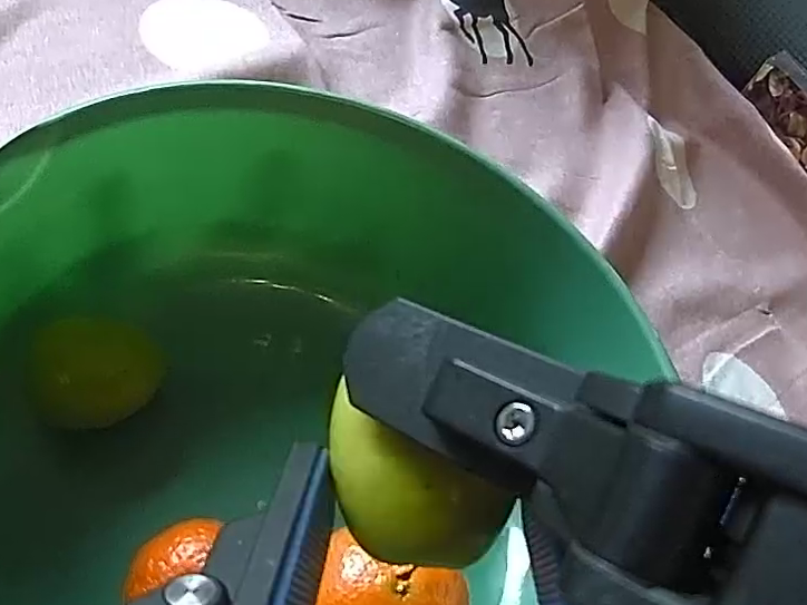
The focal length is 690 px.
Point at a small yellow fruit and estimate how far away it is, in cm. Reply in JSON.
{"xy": [89, 371], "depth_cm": 16.7}
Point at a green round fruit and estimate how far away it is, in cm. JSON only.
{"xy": [411, 507], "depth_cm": 10.1}
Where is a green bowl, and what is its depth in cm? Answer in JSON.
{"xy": [239, 221], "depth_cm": 21.9}
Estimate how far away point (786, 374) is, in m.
0.363
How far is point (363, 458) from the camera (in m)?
0.104
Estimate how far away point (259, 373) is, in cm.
21.4
